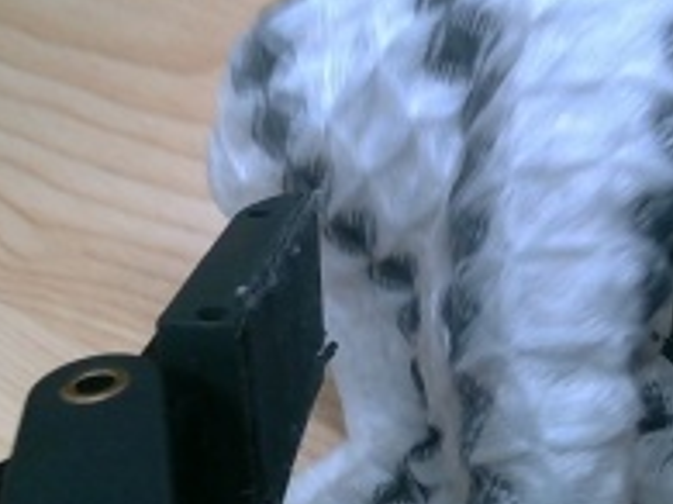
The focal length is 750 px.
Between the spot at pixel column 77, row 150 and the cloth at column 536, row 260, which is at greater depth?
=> the spot at pixel column 77, row 150
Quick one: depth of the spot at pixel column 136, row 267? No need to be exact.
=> 17 cm
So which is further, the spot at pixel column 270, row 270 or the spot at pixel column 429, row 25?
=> the spot at pixel column 429, row 25
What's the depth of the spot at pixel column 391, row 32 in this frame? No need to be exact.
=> 11 cm
